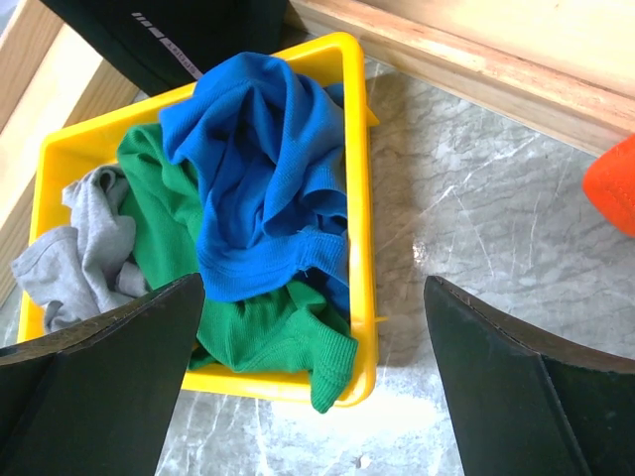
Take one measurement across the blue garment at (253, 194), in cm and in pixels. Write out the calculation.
True size ≈ 17.0 cm
Opposite edges: (249, 53), (257, 294)
Size in pixels = √((257 - 249)² + (294 - 53)²) = 241 px
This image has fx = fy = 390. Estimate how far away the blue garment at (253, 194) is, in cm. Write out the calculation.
Depth = focal length · true size / size in pixels = 390 · 17.0 / 241 = 27.5 cm
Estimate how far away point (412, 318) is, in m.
0.278
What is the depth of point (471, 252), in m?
0.267
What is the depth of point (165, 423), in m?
0.115
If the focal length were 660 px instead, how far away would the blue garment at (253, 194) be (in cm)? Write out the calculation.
Depth = focal length · true size / size in pixels = 660 · 17.0 / 241 = 46.6 cm
